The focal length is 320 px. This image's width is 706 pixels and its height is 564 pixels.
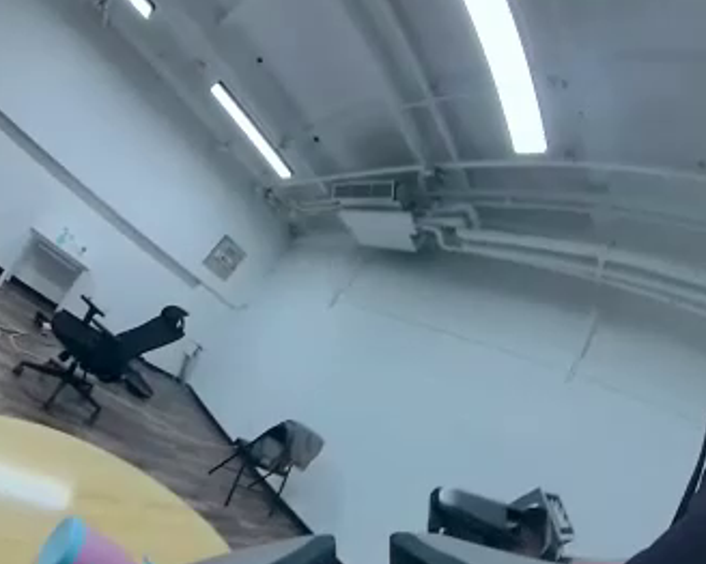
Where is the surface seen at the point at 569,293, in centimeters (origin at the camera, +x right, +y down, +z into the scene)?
(213.1, 2.4, 289.5)

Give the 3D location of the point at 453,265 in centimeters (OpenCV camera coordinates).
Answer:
(119.7, -22.2, 388.7)

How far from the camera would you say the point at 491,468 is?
219.8 cm

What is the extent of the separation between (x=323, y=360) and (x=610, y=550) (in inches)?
135.59

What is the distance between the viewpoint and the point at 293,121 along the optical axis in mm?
4328

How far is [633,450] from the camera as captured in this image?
1.736 metres

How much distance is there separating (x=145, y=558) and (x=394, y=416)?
2.816m

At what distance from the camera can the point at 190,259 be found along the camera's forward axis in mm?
5083

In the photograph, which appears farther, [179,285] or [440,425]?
[179,285]

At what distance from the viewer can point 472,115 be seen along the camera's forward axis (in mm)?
2928

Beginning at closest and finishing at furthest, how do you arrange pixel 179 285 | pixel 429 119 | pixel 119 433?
pixel 119 433
pixel 429 119
pixel 179 285

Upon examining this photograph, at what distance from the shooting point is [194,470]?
250.9 centimetres

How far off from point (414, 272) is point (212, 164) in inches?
142.32

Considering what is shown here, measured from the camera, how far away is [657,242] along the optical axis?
2.398m

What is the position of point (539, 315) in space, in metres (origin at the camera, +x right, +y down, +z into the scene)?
(1.810, 0.256, 2.908)

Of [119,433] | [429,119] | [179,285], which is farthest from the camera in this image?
[179,285]

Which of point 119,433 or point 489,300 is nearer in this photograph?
point 119,433

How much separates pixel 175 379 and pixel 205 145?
3870 millimetres

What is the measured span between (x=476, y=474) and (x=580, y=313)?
5.920ft

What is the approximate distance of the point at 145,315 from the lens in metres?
4.674

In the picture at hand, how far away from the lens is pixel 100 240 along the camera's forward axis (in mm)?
4114

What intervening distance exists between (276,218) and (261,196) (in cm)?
48.0

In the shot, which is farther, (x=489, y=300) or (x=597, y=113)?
(x=489, y=300)
